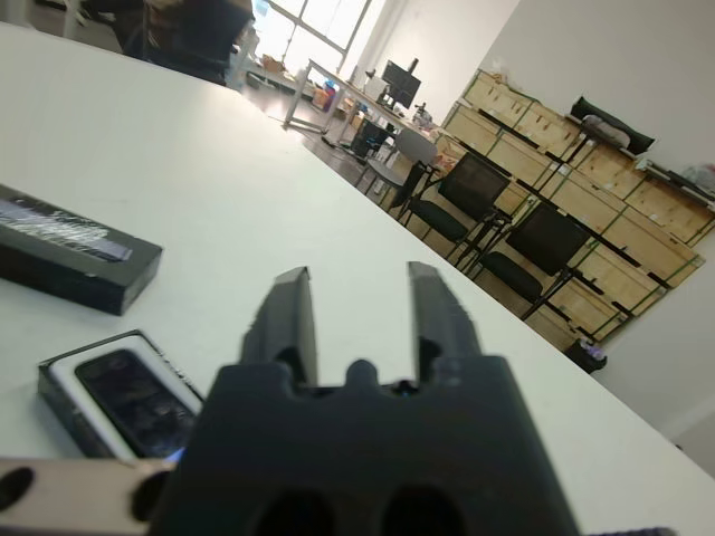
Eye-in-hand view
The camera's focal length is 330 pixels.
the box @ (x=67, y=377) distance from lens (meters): 0.15
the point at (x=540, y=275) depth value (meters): 2.50
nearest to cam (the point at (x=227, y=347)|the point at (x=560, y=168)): point at (x=227, y=347)
